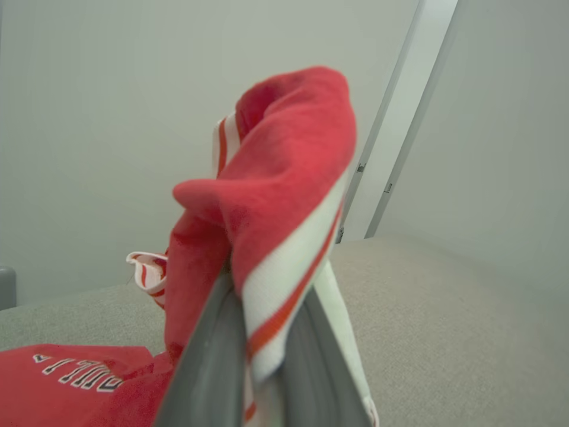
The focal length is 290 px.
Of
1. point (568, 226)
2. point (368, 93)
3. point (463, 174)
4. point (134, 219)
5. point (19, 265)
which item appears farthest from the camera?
point (368, 93)

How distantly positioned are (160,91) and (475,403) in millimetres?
624

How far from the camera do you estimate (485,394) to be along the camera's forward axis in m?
0.312

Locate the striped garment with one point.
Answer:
(292, 177)

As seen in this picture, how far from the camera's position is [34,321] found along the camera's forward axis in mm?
250

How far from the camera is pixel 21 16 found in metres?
0.334

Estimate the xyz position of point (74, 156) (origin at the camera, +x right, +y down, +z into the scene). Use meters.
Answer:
(-0.347, -0.095, 0.452)

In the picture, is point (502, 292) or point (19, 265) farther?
point (502, 292)

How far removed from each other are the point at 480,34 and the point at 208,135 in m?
0.761

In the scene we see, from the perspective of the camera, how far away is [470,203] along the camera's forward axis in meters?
0.815

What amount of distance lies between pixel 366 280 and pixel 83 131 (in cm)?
51.6

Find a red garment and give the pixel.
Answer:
[50,385]

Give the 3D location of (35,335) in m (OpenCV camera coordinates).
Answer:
(-0.216, 0.107, 0.232)

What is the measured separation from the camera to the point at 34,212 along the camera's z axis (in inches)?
17.46

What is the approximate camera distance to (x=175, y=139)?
0.570 m

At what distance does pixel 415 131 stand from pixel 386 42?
30.9cm

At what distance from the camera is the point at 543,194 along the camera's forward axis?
0.695 meters

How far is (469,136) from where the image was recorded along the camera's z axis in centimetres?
81.1

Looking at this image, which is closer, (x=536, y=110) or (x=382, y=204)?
(x=536, y=110)
